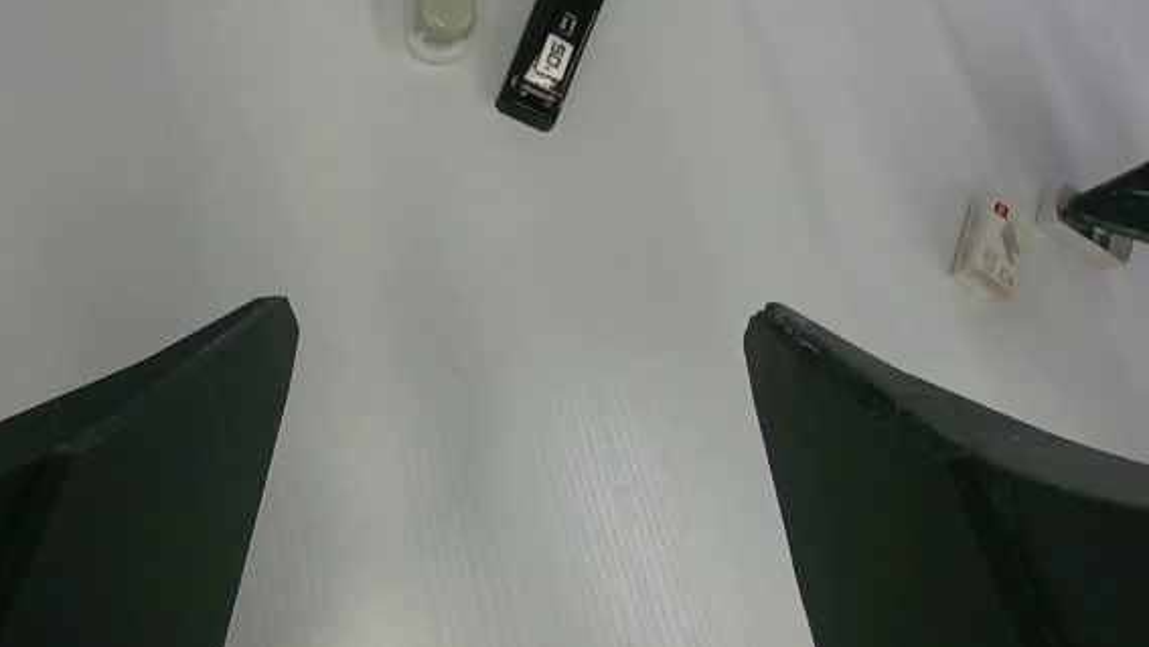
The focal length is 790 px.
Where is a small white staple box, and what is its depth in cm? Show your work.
Pixel: (993, 242)
Edges: (962, 240), (1022, 256)
Apparent size = √((1022 - 962)² + (256 - 240)²) = 62 px
Actual size ≈ 3.4 cm
Distance from the camera = focal length · actual size / apparent size = 790 · 3.4 / 62 = 43.3 cm
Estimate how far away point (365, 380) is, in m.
0.34
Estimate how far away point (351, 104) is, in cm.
38.2
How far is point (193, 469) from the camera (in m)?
0.11
